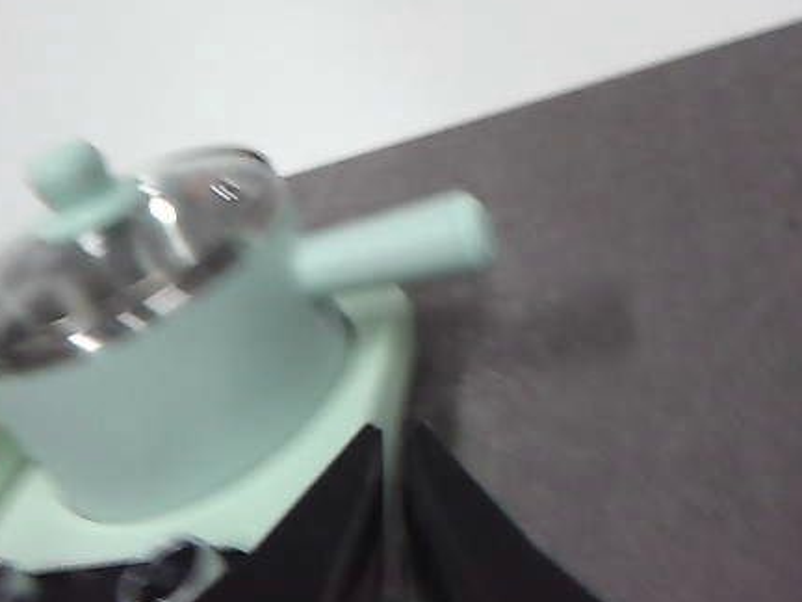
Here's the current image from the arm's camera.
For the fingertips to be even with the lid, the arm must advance 0.23 meters.
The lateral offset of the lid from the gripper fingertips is 0.11 meters to the left.
